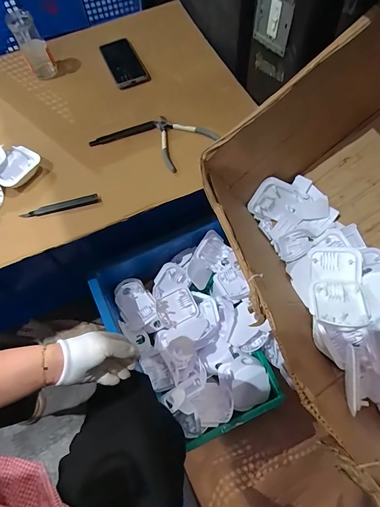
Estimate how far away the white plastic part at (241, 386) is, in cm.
71.4
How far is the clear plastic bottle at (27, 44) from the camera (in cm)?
69.8
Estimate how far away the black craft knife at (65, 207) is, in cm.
58.9
